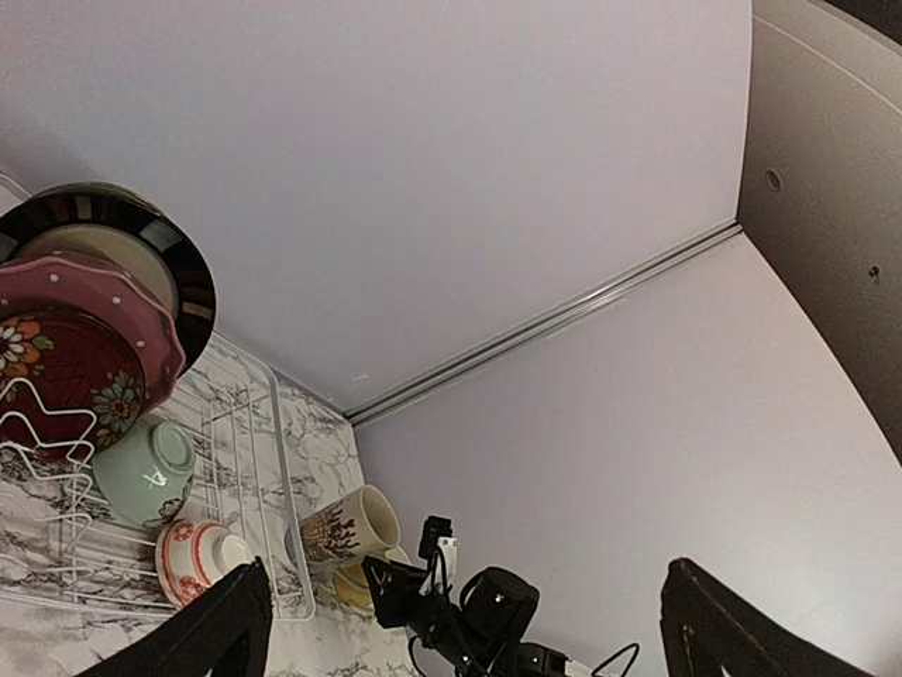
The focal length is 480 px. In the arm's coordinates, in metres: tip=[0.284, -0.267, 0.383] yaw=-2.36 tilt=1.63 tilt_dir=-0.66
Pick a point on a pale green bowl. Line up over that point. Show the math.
Pale green bowl: pixel (145, 473)
Spot straight below the gripper: left of the picture
Gap right in the picture ≈ -0.015 m, ignoring height (the point only appears right of the landing spot because of the viewpoint)
Gap up in the picture ≈ 0.228 m
Picture right, in the arm's axes = (cos(yaw), sin(yaw)) = (cos(-2.36), sin(-2.36)) = (-0.710, -0.704)
Picture up, in the arm's axes = (-sin(yaw), cos(yaw)) = (0.704, -0.710)
Move = gap right · picture right + gap up · picture up = -0.015 · (-0.710, -0.704) + 0.228 · (0.704, -0.710) = (0.171, -0.151) m
Target = tip + move = (0.284, -0.267) + (0.171, -0.151) = (0.455, -0.418) m
Length of the move = √(0.171² + (-0.151)²) = 0.228 m
Lined up before moving (within 0.02 m)? 0.228 ≥ 0.02, so no
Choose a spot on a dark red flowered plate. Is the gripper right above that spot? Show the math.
Dark red flowered plate: pixel (73, 360)
Spot straight below the gripper: left of the picture
Gap right in the picture ≈ -0.126 m, ignoring height (the point only appears right of the landing spot because of the viewpoint)
Gap up in the picture ≈ 0.193 m
Picture right, in the arm's axes = (cos(yaw), sin(yaw)) = (cos(-2.36), sin(-2.36)) = (-0.710, -0.704)
Picture up, in the arm's axes = (-sin(yaw), cos(yaw)) = (0.704, -0.710)
Move = gap right · picture right + gap up · picture up = -0.126 · (-0.710, -0.704) + 0.193 · (0.704, -0.710) = (0.225, -0.048) m
Target = tip + move = (0.284, -0.267) + (0.225, -0.048) = (0.509, -0.315) m
Length of the move = √(0.225² + (-0.048)²) = 0.230 m
Lined up (within 0.02 m)? 0.230 ≥ 0.02, so no
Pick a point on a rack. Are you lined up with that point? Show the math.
Rack: pixel (71, 556)
Spot straight below the gripper: left of the picture
Gap right in the picture ≈ 0.002 m
Gap up in the picture ≈ 0.147 m
Picture right, in the arm's axes = (cos(yaw), sin(yaw)) = (cos(-2.36), sin(-2.36)) = (-0.710, -0.704)
Picture up, in the arm's axes = (-sin(yaw), cos(yaw)) = (0.704, -0.710)
Move = gap right · picture right + gap up · picture up = 0.002 · (-0.710, -0.704) + 0.147 · (0.704, -0.710) = (0.102, -0.106) m
Target = tip + move = (0.284, -0.267) + (0.102, -0.106) = (0.386, -0.373) m
Length of the move = √(0.102² + (-0.106)²) = 0.147 m
Lined up (within 0.02 m)? 0.147 ≥ 0.02, so no
